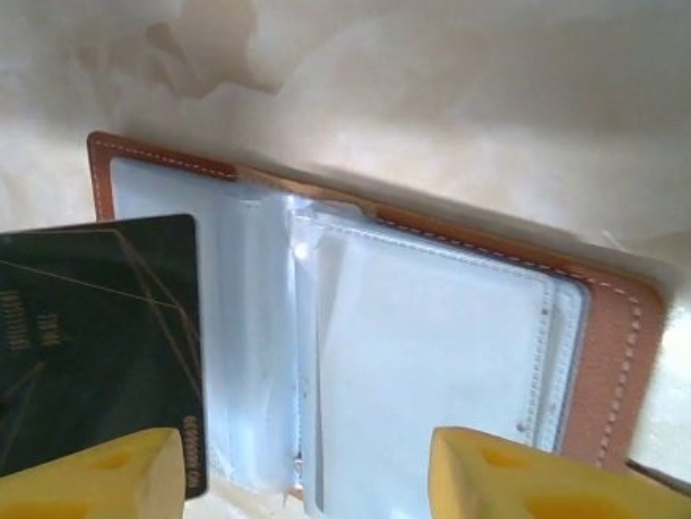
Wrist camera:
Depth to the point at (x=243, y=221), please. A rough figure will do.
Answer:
Approx. 15 cm.
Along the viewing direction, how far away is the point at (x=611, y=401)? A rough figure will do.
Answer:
Approx. 12 cm.
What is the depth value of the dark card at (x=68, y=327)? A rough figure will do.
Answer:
Approx. 13 cm.
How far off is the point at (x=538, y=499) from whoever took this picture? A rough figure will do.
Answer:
Approx. 7 cm.
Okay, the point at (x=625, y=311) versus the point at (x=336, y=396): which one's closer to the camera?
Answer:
The point at (x=625, y=311).
